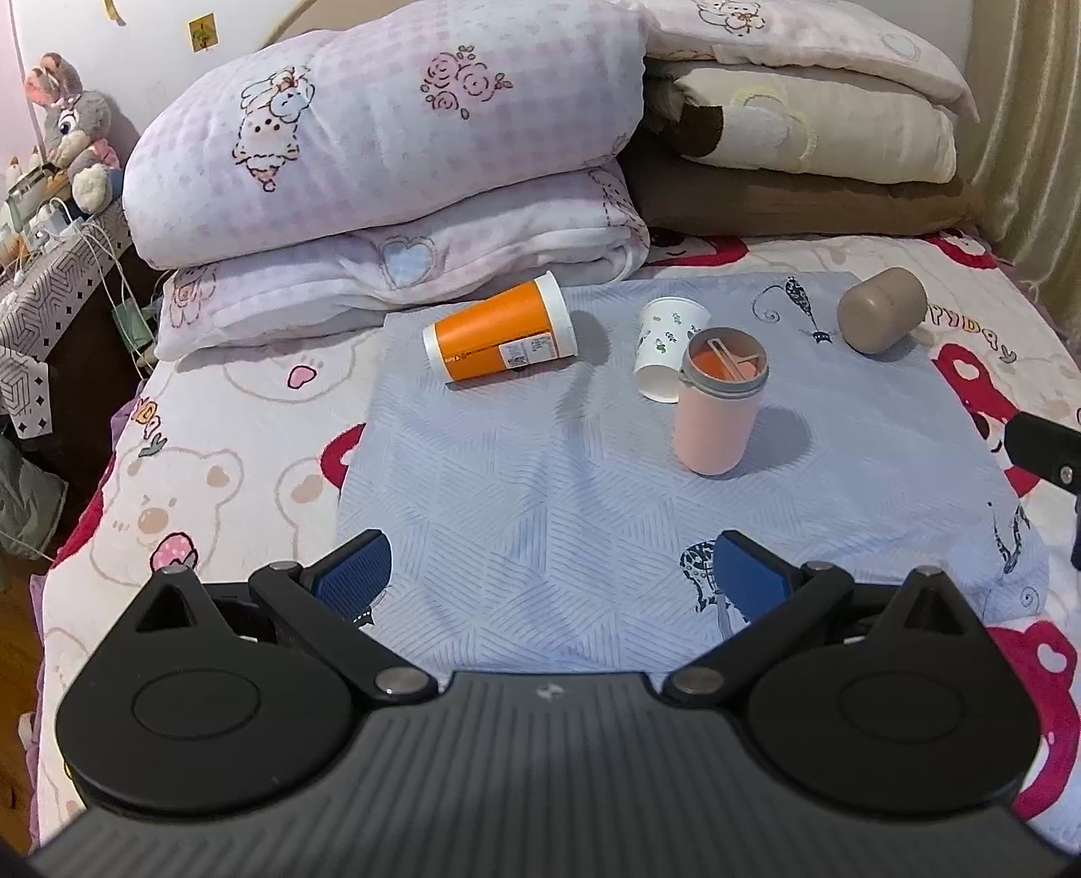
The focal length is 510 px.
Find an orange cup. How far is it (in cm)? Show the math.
Position in the image: (519, 327)
Edge pixels: (430, 363), (568, 311)
Size in the image = sqrt((568 - 430)^2 + (363 - 311)^2) = 147 px
True size ≈ 13.9 cm
Distance = focal length * true size / size in the image = 510 * 13.9 / 147 = 48.2 cm
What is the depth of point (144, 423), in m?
0.521
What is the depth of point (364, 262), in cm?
55.0
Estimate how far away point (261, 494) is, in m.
0.454
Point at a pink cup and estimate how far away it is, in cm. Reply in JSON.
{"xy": [726, 367], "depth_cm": 33.9}
